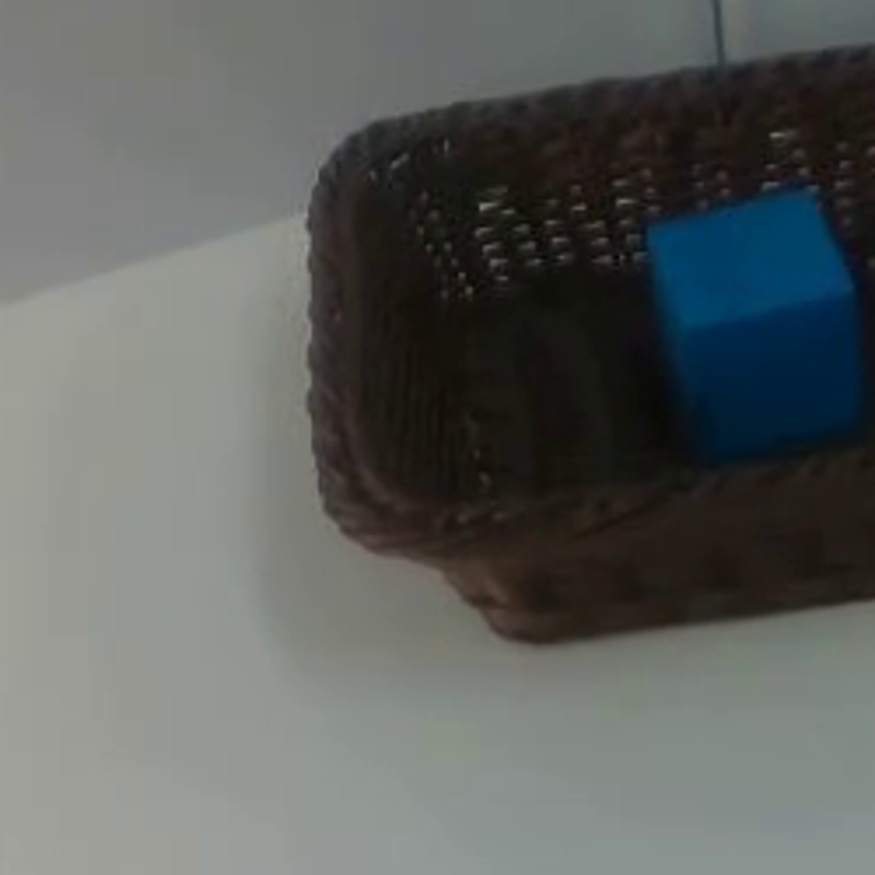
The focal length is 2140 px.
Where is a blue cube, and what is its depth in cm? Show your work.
Position in the image: (754, 278)
Opposite edges: (666, 347), (854, 307)
Span in the image = √((854 - 666)² + (347 - 307)²) = 192 px
True span ≈ 5.3 cm
Distance from the camera = focal length · true span / span in the image = 2140 · 5.3 / 192 = 59.1 cm
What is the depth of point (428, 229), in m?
0.661
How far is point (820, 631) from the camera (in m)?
0.596
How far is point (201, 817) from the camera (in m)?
0.569
